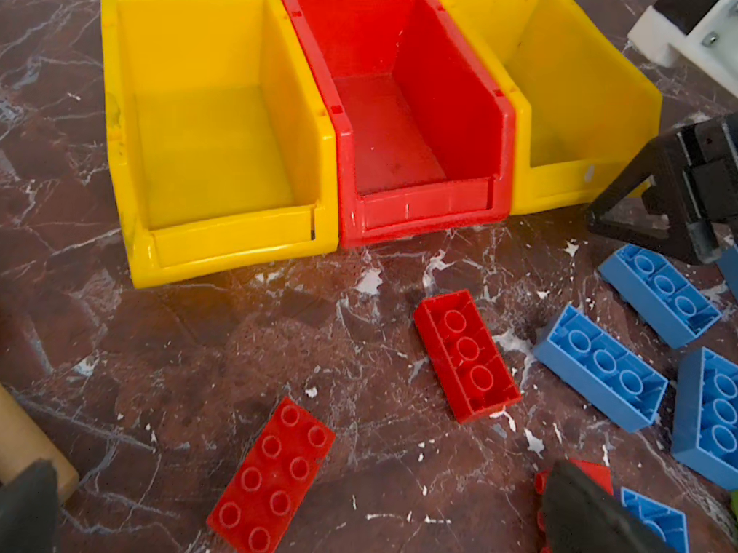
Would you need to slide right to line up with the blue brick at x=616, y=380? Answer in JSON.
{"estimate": true}

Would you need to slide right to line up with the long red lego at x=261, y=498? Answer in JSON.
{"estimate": false}

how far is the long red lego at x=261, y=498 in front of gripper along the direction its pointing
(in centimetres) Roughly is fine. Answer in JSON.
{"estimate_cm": 9}

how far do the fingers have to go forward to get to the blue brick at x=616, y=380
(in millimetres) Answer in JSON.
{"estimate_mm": 148}

